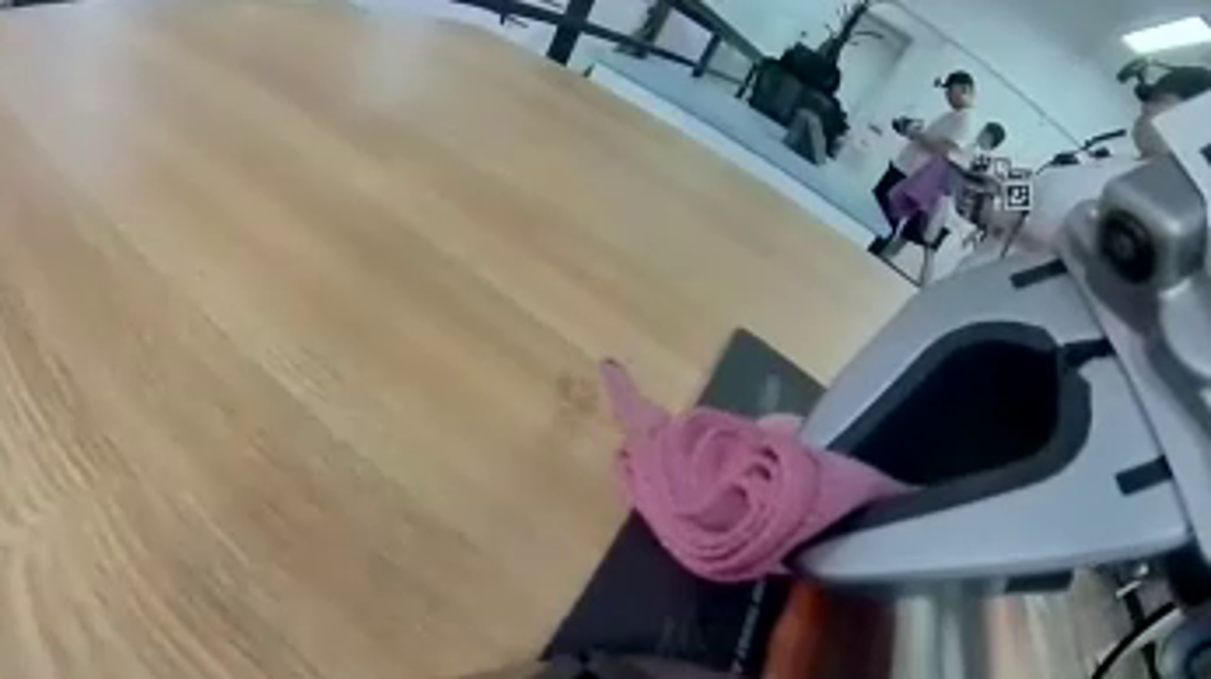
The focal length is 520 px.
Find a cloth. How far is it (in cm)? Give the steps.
Pixel: (715, 484)
Endpoints: (707, 578), (758, 418)
Size in pixels = √((758 - 707)² + (578 - 418)²) = 168 px
Physical size ≈ 4.4 cm
Depth = focal length · physical size / size in pixels = 520 · 4.4 / 168 = 13.6 cm
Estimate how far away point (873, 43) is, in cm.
363.2
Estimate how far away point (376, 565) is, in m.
0.11
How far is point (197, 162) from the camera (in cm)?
19.0
